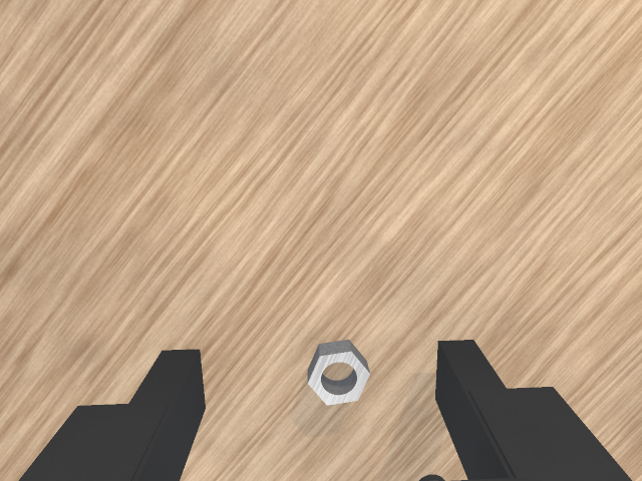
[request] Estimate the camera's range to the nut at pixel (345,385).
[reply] Roughly 5.8 inches.
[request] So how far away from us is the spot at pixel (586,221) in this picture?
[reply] Close to 5.6 inches.
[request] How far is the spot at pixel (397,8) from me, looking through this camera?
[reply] The camera is 5.0 inches from the spot at pixel (397,8).
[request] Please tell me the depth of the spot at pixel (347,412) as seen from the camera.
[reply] Depth: 6.0 inches.
